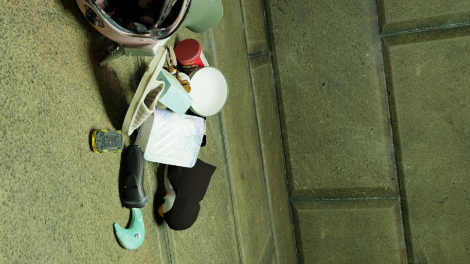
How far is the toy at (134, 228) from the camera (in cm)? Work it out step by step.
Opposite edges: (132, 208), (132, 250)
Physical size: about 9.2 cm
Size in the image = 250 - 208 = 42 px
Focal length: about 470 px
Distance from the camera = focal length * physical size / size in the image = 470 * 9.2 / 42 = 103.0 cm
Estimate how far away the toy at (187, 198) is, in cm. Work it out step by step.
Opposite edges: (198, 158), (172, 229)
Physical size: about 19.4 cm
Size in the image = sqrt((198 - 172)^2 + (229 - 158)^2) = 76 px
Distance from the camera = focal length * physical size / size in the image = 470 * 19.4 / 76 = 120.0 cm
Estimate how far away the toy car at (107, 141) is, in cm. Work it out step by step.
Opposite edges: (91, 141), (123, 141)
Physical size: about 6.8 cm
Size in the image = 123 - 91 = 32 px
Distance from the camera = focal length * physical size / size in the image = 470 * 6.8 / 32 = 99.9 cm
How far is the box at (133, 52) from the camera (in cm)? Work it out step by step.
Opposite edges: (99, 63), (167, 39)
Physical size: about 16.4 cm
Size in the image = sqrt((167 - 99)^2 + (63 - 39)^2) = 72 px
Distance from the camera = focal length * physical size / size in the image = 470 * 16.4 / 72 = 107.1 cm
